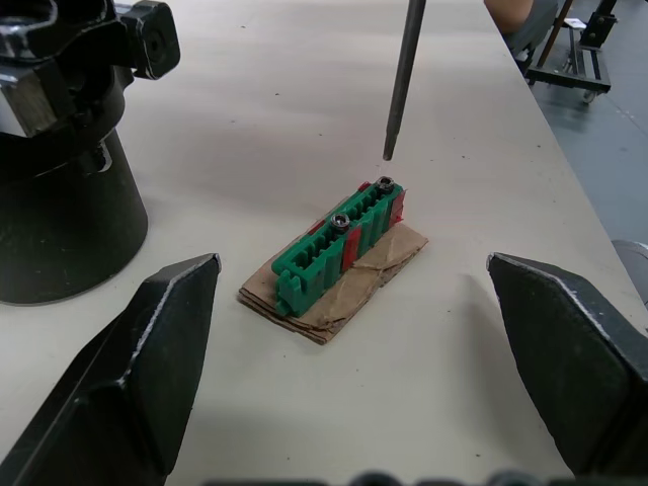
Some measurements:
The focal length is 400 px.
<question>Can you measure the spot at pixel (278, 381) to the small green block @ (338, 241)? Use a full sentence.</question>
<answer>The spot at pixel (278, 381) and the small green block @ (338, 241) are 1.4 in apart.</answer>
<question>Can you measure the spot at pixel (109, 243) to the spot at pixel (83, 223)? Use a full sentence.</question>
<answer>The spot at pixel (109, 243) and the spot at pixel (83, 223) are 0.4 in apart.</answer>
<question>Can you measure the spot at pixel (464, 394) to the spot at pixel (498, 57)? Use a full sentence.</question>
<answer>The spot at pixel (464, 394) and the spot at pixel (498, 57) are 8.4 in apart.</answer>
